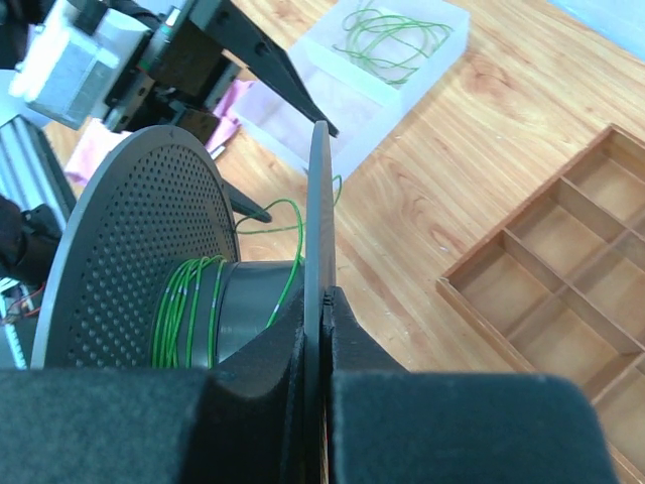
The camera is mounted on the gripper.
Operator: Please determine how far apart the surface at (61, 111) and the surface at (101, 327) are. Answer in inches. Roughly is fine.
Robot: Roughly 5 in
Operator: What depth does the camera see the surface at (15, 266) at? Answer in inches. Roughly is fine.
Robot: Roughly 21 in
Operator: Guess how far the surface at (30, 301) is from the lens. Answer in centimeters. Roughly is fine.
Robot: Roughly 60 cm
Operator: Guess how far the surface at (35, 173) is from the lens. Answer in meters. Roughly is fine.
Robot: Roughly 0.69 m
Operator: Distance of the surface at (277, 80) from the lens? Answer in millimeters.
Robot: Roughly 277 mm
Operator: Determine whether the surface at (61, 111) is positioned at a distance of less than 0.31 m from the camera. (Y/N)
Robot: Y
